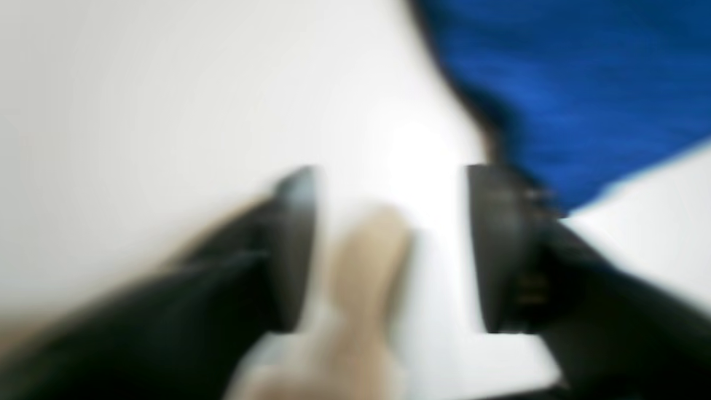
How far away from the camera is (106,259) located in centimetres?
13.5

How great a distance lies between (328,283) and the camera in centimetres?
13.4

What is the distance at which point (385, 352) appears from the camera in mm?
130

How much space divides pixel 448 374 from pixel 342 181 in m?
0.075

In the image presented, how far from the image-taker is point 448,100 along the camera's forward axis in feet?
0.483

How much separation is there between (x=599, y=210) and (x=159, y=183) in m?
0.159

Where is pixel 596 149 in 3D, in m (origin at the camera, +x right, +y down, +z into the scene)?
(0.093, -0.020, 0.144)

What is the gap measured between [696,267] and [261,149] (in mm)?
171

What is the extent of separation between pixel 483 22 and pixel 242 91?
9.3 cm

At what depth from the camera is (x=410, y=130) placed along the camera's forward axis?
0.476ft

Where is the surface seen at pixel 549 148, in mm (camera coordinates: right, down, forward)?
(74, -19, 143)

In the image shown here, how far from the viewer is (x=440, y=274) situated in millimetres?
135

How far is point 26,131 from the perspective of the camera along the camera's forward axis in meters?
0.140

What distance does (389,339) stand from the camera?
5.14 inches

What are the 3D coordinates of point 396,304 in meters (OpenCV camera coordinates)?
(0.014, 0.035, 0.133)

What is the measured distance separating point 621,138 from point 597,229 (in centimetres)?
3.7

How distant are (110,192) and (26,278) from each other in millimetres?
36

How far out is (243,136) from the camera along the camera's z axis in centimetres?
14.4
